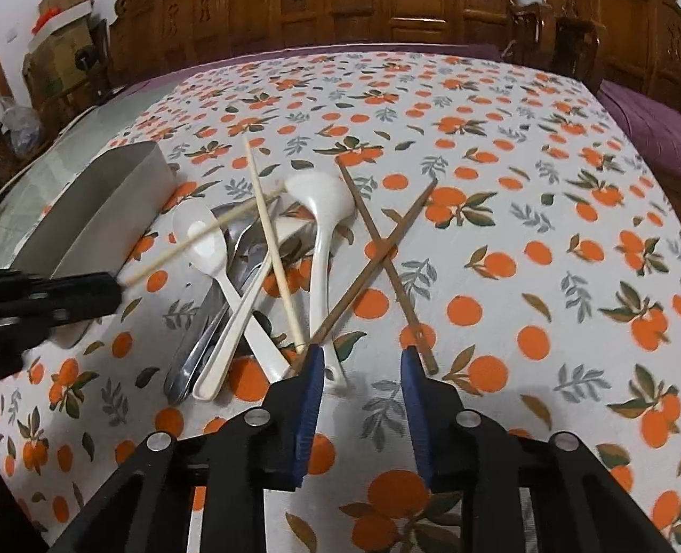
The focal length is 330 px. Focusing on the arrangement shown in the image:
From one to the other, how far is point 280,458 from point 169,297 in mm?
186

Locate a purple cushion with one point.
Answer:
[673,139]

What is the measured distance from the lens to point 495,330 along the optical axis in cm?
16.9

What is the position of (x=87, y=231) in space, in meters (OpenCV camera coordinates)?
(-0.202, -0.035, 0.202)

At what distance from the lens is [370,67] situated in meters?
0.46

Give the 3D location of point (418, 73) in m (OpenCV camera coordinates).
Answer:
(0.115, -0.312, 0.425)

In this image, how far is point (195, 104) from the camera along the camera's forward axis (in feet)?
1.55

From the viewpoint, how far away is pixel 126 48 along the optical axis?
48.77 inches

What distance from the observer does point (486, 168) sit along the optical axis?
0.847 ft

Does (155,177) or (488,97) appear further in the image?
(488,97)

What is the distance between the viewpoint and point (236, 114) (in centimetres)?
40.0

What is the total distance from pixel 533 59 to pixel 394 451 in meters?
0.74

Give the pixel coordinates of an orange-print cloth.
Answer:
(524,234)

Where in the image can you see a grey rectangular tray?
(97, 213)

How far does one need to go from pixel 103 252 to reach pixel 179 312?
98mm

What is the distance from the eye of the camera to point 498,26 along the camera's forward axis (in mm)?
802

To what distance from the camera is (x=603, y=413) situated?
0.12m

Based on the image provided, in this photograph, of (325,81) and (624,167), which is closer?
(624,167)

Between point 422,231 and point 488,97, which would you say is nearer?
point 422,231

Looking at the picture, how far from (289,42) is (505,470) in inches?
56.86
